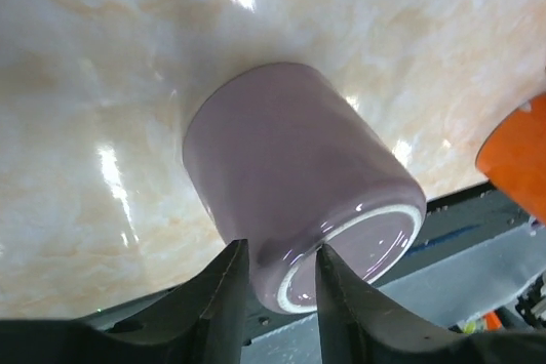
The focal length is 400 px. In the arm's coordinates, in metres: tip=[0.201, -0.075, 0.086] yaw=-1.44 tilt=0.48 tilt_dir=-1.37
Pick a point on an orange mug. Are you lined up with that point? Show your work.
Orange mug: at (540, 156)
Where the gripper would land: (279, 254)
Error right in the image ≈ 0.247 m
Error up in the image ≈ -0.084 m (measured parallel to the ground, though from here the point appears above the landing spot)
Image right, in the arm's axes = (cos(yaw), sin(yaw)) = (cos(-1.44), sin(-1.44)) = (0.130, -0.991)
Image up, in the arm's axes = (-sin(yaw), cos(yaw)) = (0.991, 0.130)
Move = error right * image right + error up * image up = 0.247 * (0.130, -0.991) + (-0.084) * (0.991, 0.130) = (-0.051, -0.256) m
New position = tip + move = (0.201, -0.075) + (-0.051, -0.256) = (0.150, -0.331) m
Distance to move = sqrt((-0.051)^2 + (-0.256)^2) = 0.261 m
Lined up (within 0.02 m)? 0.261 >= 0.02, so no
